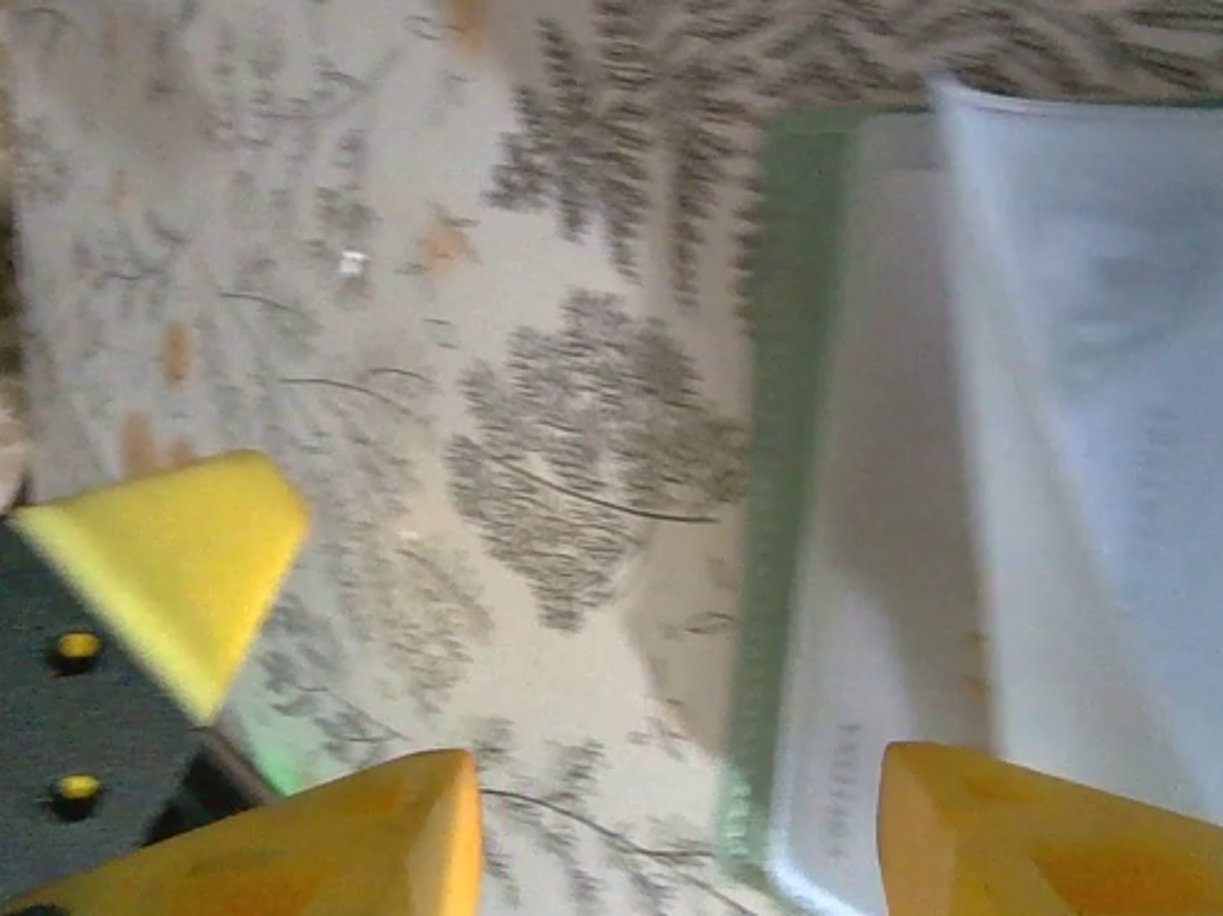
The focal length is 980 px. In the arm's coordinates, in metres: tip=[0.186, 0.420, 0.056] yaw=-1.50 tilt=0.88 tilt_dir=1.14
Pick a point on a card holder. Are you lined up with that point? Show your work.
Card holder: pixel (862, 580)
Going straight down, the gripper lands at: (916, 693)
Offset right in the image ≈ -0.007 m
Offset up in the image ≈ 0.014 m
Image right, in the arm's axes = (cos(yaw), sin(yaw)) = (cos(-1.50), sin(-1.50)) = (0.071, -0.997)
Image up, in the arm's axes = (-sin(yaw), cos(yaw)) = (0.997, 0.071)
Move = offset right × image right + offset up × image up = -0.007 × (0.071, -0.997) + 0.014 × (0.997, 0.071) = (0.013, 0.008) m
New position = tip + move = (0.186, 0.420) + (0.013, 0.008) = (0.199, 0.428) m
Distance to move = √(0.013² + 0.008²) = 0.015 m
Lined up (within 0.02 m)? 0.015 < 0.02, so yes
